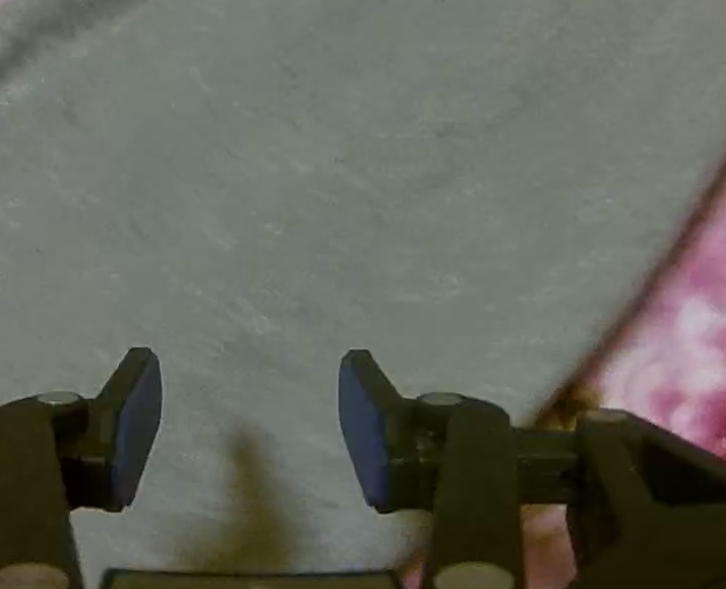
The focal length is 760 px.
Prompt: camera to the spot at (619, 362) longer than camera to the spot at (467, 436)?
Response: yes

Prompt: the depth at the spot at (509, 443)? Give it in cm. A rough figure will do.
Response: 10

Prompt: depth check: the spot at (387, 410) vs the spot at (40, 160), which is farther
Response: spot at (40, 160)

